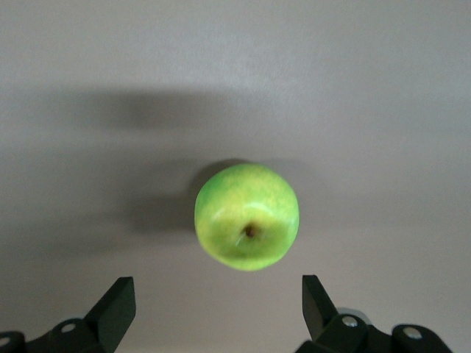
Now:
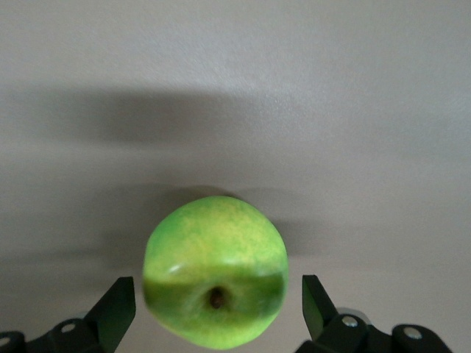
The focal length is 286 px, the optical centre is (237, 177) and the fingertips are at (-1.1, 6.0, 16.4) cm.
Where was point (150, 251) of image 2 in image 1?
[202, 201]
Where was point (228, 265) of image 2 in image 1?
[259, 206]
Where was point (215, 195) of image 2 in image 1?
[243, 162]
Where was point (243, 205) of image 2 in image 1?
[265, 168]
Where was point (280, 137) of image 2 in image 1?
[288, 119]
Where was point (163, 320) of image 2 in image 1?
[214, 248]
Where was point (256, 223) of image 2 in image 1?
[275, 179]
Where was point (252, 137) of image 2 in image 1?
[266, 120]
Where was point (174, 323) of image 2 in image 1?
[221, 249]
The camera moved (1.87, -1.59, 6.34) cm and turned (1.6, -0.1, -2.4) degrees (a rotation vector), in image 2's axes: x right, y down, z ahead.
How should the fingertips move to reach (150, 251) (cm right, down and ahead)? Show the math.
Match in image 1: (202, 201)
Lens distortion: small
With the camera's turn undone = (202, 201) rotated by (-1.6, 0.1, 2.4) degrees = (201, 208)
Parallax in x = 201 − 150 = 51 px
Pixels from centre = 201 − 237 = -36 px
Depth = (focal length × move right − pixels from centre × move ahead) / parallax = (286 × 1.87 − (-36) × 6.34) / 51 = (534.82 − (-228.24)) / 51 = 763.06 / 51 = 15.0 cm
Right of the camera = (x − centre x) × depth / focal length = (150 − 237) × 15.0 / 286 = -4.6 cm
Down from the camera = (y − centre y) × depth / focal length = (251 − 177) × 15.0 / 286 = 3.9 cm
From the fingertips = (right, down, depth) − fingertips = (-4.6, 3.9, 15.0) − (-1.1, 6.0, 16.4) = (-3.5, -2.1, -1.4) cm
If I closed now, would that point be between the fingertips? no
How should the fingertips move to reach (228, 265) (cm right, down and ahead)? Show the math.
Match in image 1: (259, 206)
Lens distortion: small
With the camera's turn undone = (259, 206) rotated by (-1.6, 0.1, 2.4) degrees = (258, 215)
Parallax in y = 215 − 265 = -50 px
Pixels from centre = 215 − 177 = 38 px
Depth = (focal length × move down − pixels from centre × move ahead) / parallax = (286 × (-1.59) − 38 × 6.34) / (-50) = (-454.74 − 240.92) / (-50) = -695.66 / (-50) = 13.9 cm
Right of the camera = (x − centre x) × depth / focal length = (228 − 237) × 13.9 / 286 = -0.4 cm
Down from the camera = (y − centre y) × depth / focal length = (265 − 177) × 13.9 / 286 = 4.3 cm
From the fingertips = (right, down, depth) − fingertips = (-0.4, 4.3, 13.9) − (-1.1, 6.0, 16.4) = (0.7, -1.7, -2.5) cm
If I closed now, would that point be between the fingertips? no
